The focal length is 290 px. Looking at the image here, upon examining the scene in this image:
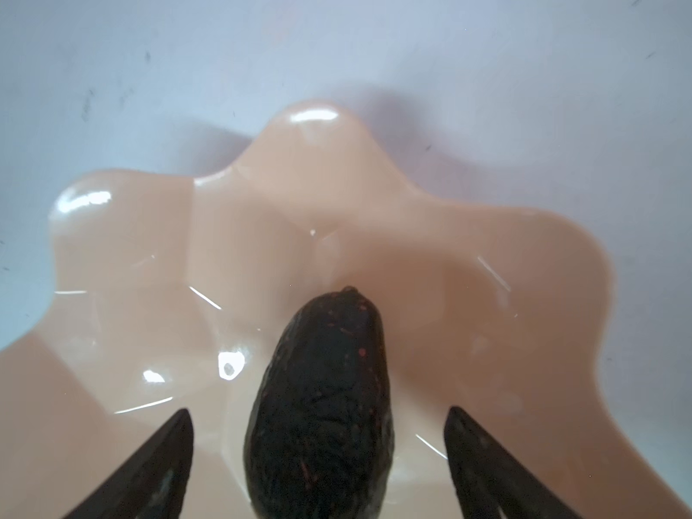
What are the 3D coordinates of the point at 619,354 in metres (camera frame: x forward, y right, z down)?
(0.161, 0.136, 0.044)

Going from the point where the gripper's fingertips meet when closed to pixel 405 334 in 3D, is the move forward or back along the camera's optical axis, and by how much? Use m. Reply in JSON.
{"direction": "forward", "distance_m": 0.050}

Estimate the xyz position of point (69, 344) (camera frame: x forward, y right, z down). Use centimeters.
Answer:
(11.8, -12.5, 3.6)

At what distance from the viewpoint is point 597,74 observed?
184 millimetres

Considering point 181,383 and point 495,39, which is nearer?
point 181,383

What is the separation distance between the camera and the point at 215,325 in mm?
150

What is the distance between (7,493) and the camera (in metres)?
0.10

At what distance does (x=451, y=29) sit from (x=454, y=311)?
0.545ft

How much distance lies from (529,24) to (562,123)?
0.06 meters

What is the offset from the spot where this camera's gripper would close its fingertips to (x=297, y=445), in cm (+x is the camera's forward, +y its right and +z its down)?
(-0.2, -0.5, 0.6)

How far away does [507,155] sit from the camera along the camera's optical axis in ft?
0.58

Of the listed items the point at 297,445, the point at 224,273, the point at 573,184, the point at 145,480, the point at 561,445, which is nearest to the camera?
the point at 145,480

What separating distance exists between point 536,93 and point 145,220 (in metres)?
0.22

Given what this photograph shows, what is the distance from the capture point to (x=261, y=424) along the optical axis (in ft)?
0.32

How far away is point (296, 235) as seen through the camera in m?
0.14

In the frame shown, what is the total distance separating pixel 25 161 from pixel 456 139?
0.925 ft

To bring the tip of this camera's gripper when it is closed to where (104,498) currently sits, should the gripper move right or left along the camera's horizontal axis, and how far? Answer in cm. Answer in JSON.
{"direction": "left", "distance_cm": 4.0}

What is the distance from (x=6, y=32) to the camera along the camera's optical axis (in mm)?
188

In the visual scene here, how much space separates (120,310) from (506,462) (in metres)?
0.16

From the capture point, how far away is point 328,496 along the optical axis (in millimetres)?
89

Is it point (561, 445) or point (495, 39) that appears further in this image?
point (495, 39)

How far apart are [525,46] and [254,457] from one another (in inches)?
9.70

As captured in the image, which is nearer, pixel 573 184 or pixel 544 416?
pixel 544 416

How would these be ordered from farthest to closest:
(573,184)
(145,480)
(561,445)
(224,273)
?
(573,184) > (224,273) > (561,445) > (145,480)

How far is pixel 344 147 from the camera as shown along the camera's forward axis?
0.11 metres

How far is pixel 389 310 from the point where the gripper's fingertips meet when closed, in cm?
6.4

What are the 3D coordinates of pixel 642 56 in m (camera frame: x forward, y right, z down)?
(0.185, 0.168, -0.109)
